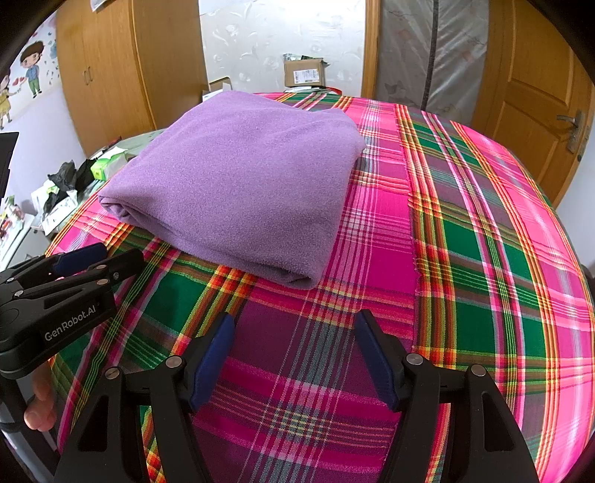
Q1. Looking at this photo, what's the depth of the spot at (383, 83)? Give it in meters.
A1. 1.104 meters.

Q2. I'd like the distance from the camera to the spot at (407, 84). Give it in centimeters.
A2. 105.4 centimeters.

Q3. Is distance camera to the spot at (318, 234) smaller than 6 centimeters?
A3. No.

